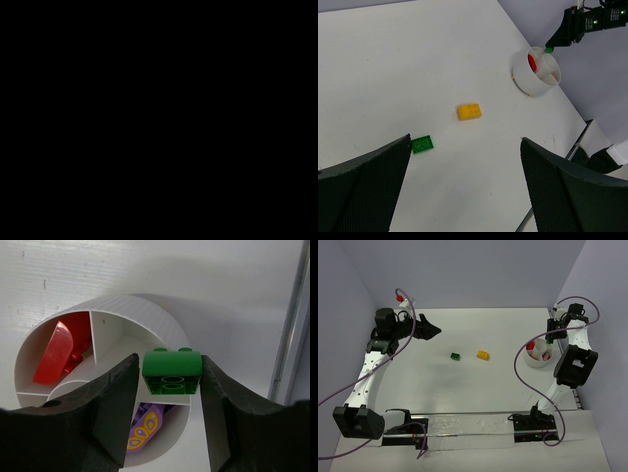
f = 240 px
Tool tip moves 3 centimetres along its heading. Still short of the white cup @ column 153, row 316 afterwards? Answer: Yes.
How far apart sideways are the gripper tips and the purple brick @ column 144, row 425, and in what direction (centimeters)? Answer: 2.3 centimetres left.
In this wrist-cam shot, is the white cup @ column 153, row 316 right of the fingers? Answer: No.
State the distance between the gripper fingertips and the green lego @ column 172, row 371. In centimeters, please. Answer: 1.8 centimetres.
